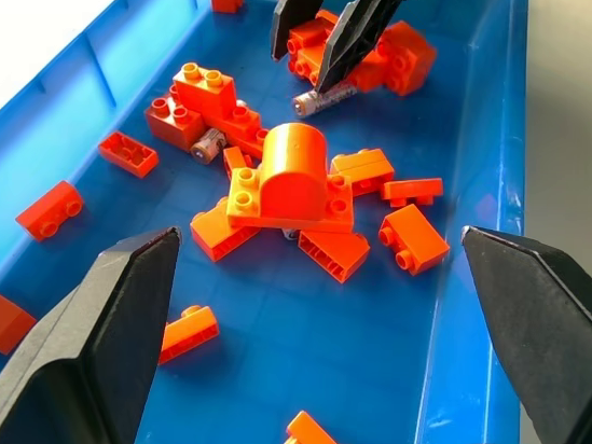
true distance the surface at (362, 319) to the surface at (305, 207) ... 2 inches
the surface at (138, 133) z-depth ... 10 inches
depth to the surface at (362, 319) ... 8 inches
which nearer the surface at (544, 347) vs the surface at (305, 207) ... the surface at (544, 347)
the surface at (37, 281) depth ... 8 inches
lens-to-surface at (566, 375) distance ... 3 inches
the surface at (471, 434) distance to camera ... 5 inches
